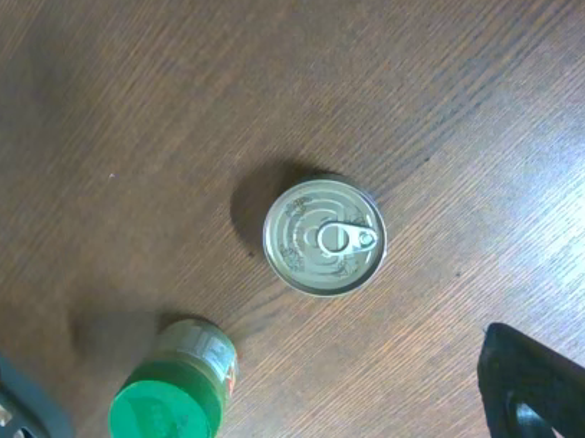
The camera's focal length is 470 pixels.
Sweeping right in the camera image, does the gripper travel toward or away from the green-lidded jar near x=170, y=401? -> Away from.
Suppose the green-lidded jar and a cup placed at the exact middle of the image trade positions. Which way does the green-lidded jar travel, right or left? -> Right.
